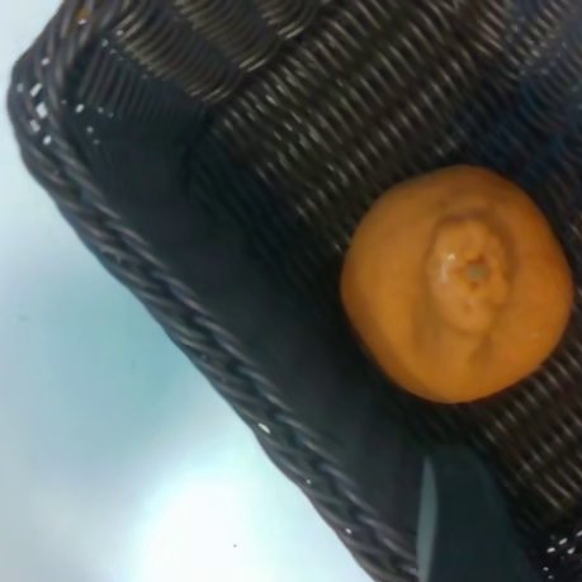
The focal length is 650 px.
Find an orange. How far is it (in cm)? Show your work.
Pixel: (458, 279)
Edges: (401, 184), (511, 384)
Size in the image = sqrt((511 - 401)^2 + (384 - 184)^2) = 228 px
True size: about 9.4 cm
Depth = focal length * true size / size in the image = 650 * 9.4 / 228 = 26.8 cm
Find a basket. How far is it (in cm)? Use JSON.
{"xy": [213, 140], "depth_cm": 31.1}
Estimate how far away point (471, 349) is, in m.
0.258
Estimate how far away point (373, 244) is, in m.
0.267
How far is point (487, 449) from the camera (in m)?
0.308
